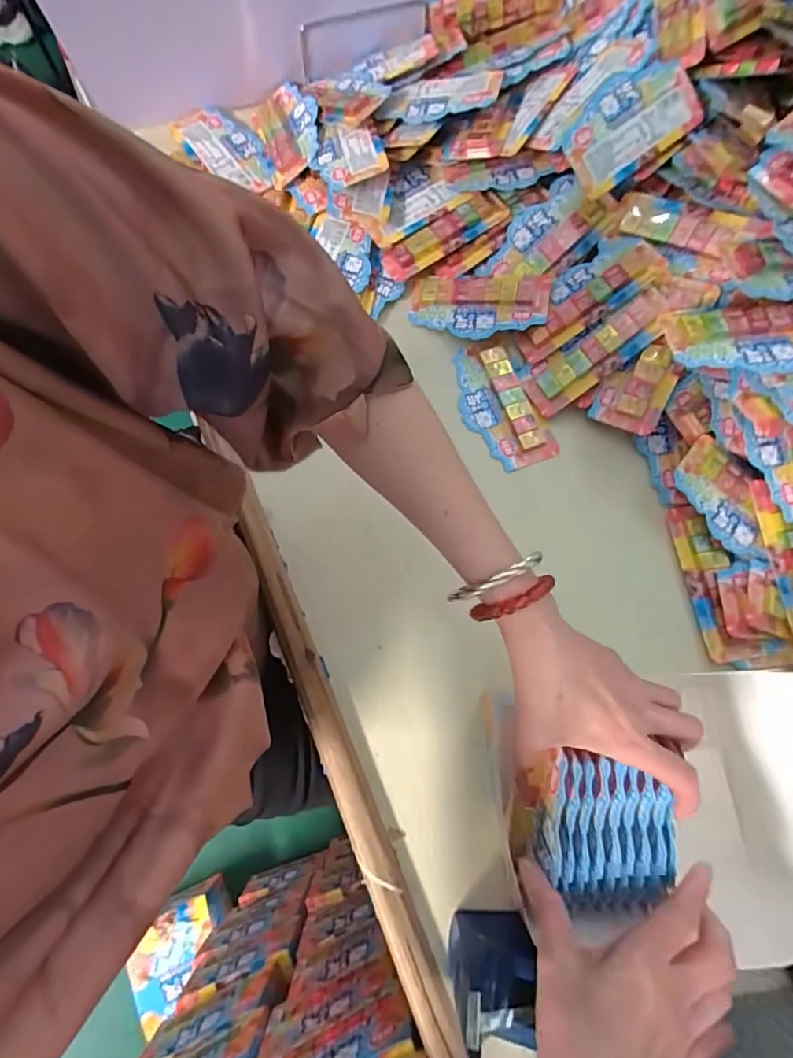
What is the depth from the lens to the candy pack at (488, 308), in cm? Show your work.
Opposite edges: (409, 309), (548, 308)
True size across the view ~ 14.8 cm
Size in the image = sqrt((548 - 409)**2 + (309 - 308)**2) = 139 px
Focal length ~ 490 px
Depth = focal length * true size / size in the image = 490 * 14.8 / 139 = 52.2 cm
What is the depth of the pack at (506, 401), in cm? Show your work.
Opposite edges: (464, 347), (528, 466)
True size across the view ~ 14.0 cm
Size in the image = sqrt((528 - 464)**2 + (466 - 347)**2) = 135 px
Depth = focal length * true size / size in the image = 490 * 14.0 / 135 = 50.8 cm
